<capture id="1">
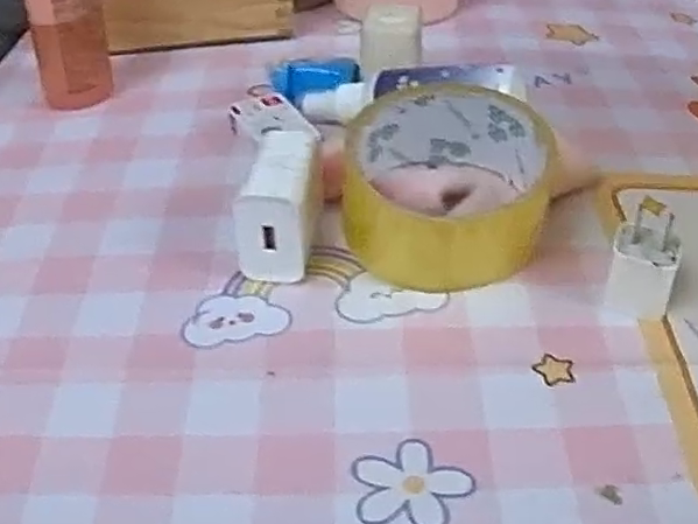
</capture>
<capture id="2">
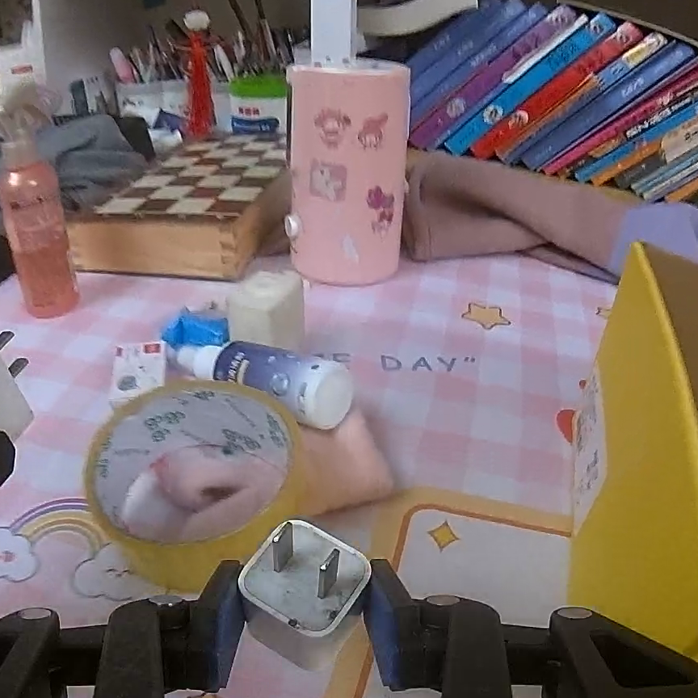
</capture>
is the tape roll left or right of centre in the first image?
Right
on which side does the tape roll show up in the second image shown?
Left
